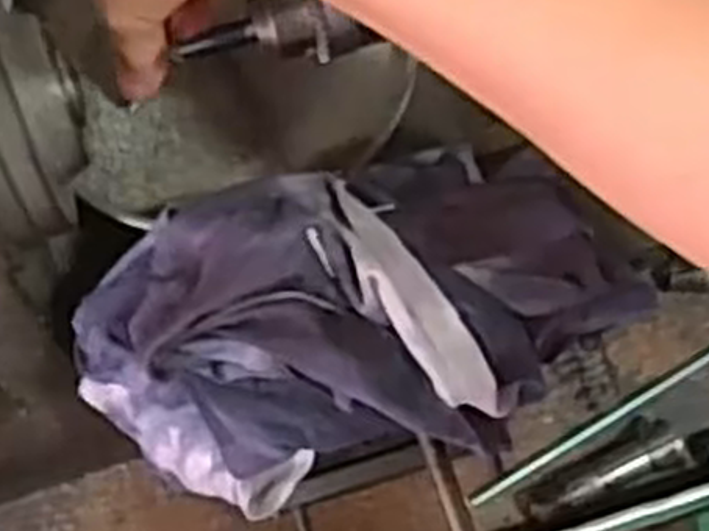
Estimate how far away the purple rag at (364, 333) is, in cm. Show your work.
Opposite edges: (79, 398), (622, 250)
Physical size ≈ 17.8 cm
Size in pixels = √((622 − 79)² + (398 − 250)²) = 563 px
Focal length ≈ 1220 px
Distance = focal length × physical size / size in pixels = 1220 × 17.8 / 563 = 38.6 cm
